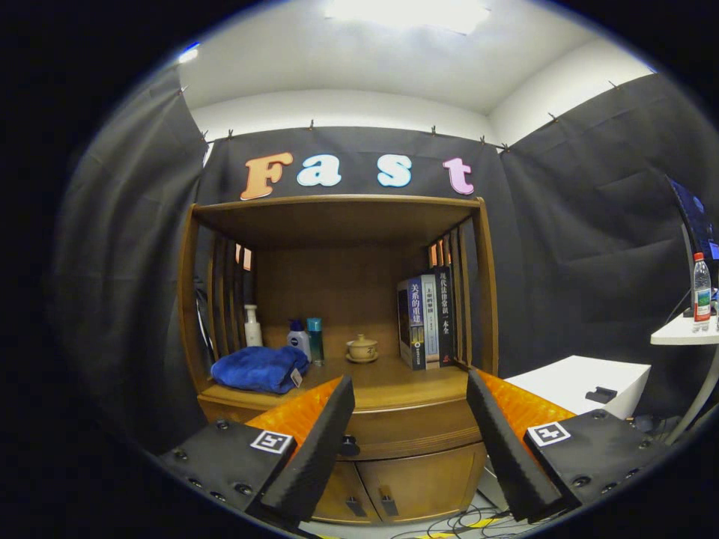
**Question:** Distance from camera to the blue towel at 259,367: does it exceed 9 in?
**Answer:** Yep

**Question:** Distance from camera to the small lidded cup at 362,348: does it exceed 40 in?
**Answer:** Nope

**Question:** Distance from camera to point 282,316: does it exceed 20 in?
**Answer:** Yep

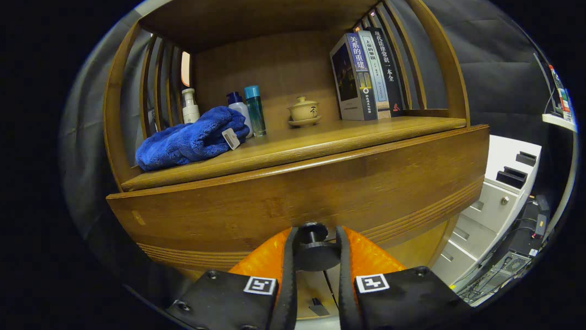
**Question:** Distance from camera to the drawer at 302,196: does it exceed 14 in?
**Answer:** Nope

**Question:** Distance from camera to the blue towel at 192,142: does it exceed 3 in?
**Answer:** Yep

**Question:** Distance from camera to the teal bottle at 255,109: does it exceed 8 in?
**Answer:** Yep

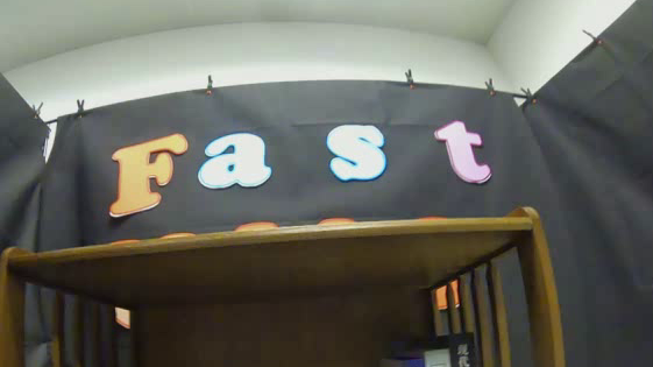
**Question:** Distance from camera to the cabinet at 274,259: does it exceed 30 in?
**Answer:** Nope

**Question:** Distance from camera to point 277,313: does it exceed 13 in?
**Answer:** Yep

**Question:** Distance from camera to point 561,219: does it exceed 90 in?
**Answer:** Nope

